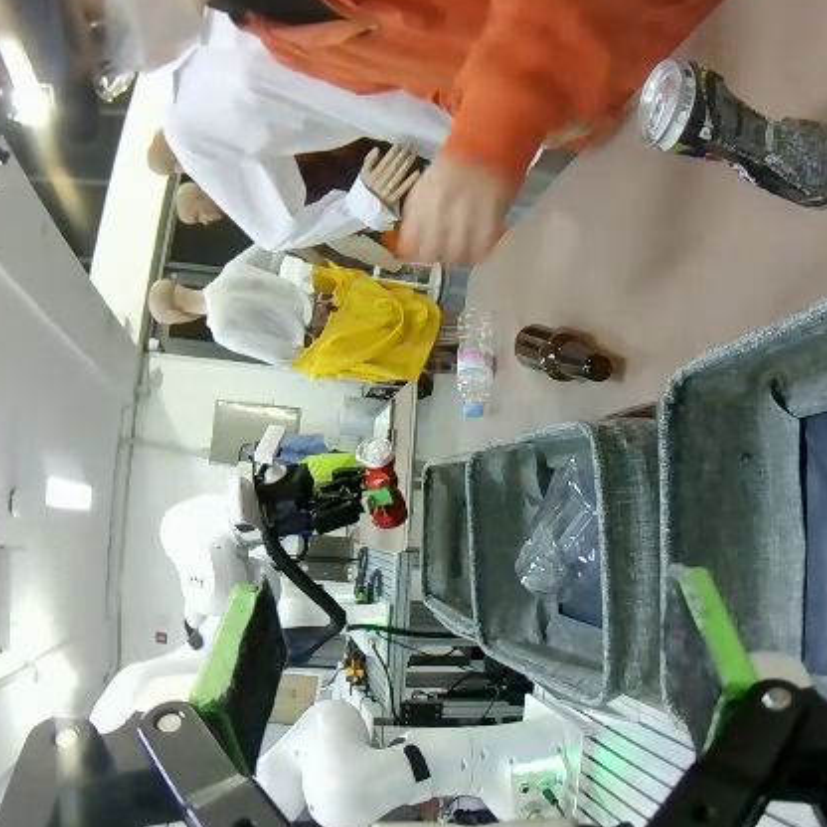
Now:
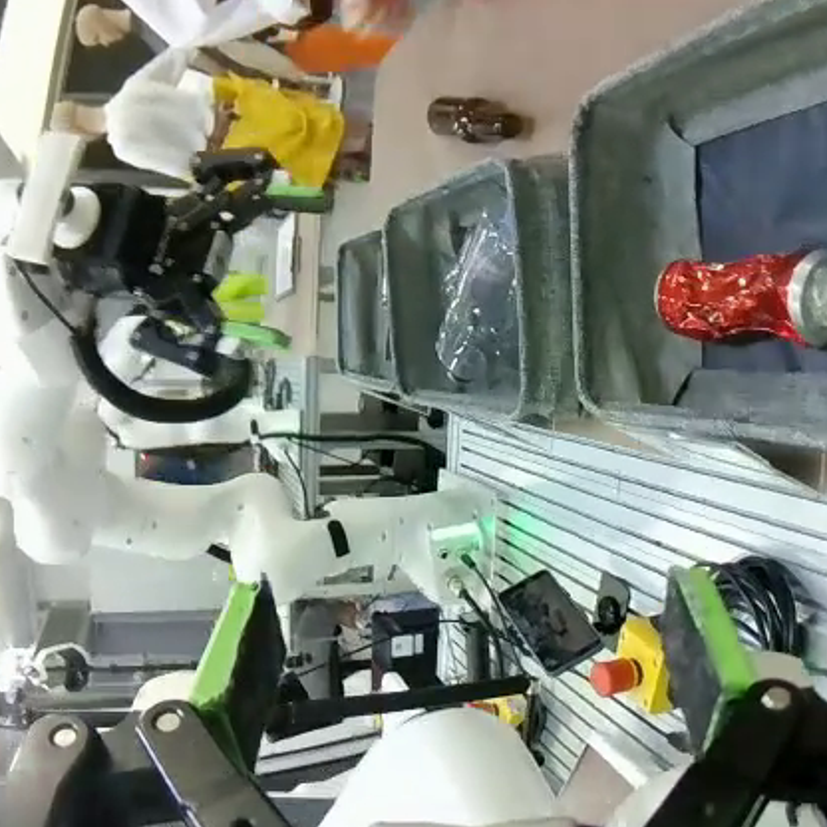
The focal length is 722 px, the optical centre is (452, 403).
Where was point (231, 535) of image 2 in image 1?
[302, 761]
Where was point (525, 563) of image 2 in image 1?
[609, 803]
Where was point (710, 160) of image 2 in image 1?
[817, 435]
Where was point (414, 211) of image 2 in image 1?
[499, 455]
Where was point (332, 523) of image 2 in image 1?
[410, 748]
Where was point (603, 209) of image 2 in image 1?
[698, 494]
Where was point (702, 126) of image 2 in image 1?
[809, 397]
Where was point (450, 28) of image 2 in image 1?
[539, 244]
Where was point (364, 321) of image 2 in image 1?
[451, 543]
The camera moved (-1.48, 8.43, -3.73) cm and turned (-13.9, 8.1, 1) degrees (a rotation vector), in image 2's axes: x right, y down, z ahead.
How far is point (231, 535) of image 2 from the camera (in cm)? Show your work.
Match in image 1: (302, 761)
Lens distortion: too large to triangulate
Estimated depth ≈ 99.9 cm
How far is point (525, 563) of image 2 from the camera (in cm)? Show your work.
Match in image 1: (609, 803)
Lens distortion: too large to triangulate
Estimated depth ≈ 101.4 cm
